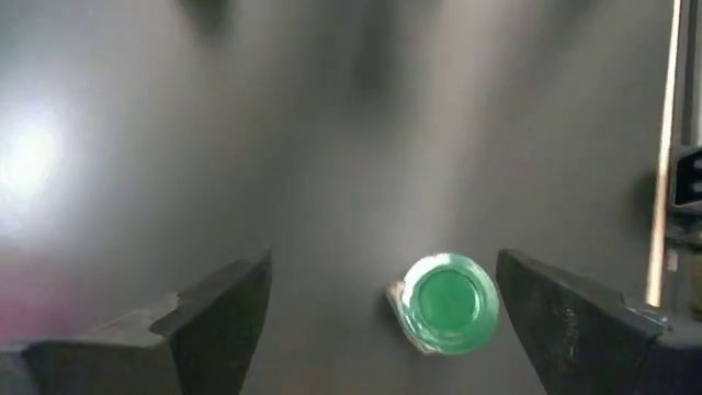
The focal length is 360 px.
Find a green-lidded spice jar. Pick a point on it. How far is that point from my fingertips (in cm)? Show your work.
Where the fingertips would meet: at (387, 263), depth: about 11.0 cm
Green-lidded spice jar: at (444, 301), depth: about 16.0 cm
Ahead = object depth - fingertip depth = 16.0 - 11.0 = 5.0 cm
Right of the fingertips: about 3.1 cm
Down from the fingertips: about 2.6 cm
Total distance = sqrt(ahead^2 + right^2 + down^2) = sqrt(5.0^2 + 3.1^2 + 2.6^2) = 6.4 cm
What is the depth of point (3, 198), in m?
0.298
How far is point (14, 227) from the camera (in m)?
0.291
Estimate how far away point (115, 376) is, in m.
0.046
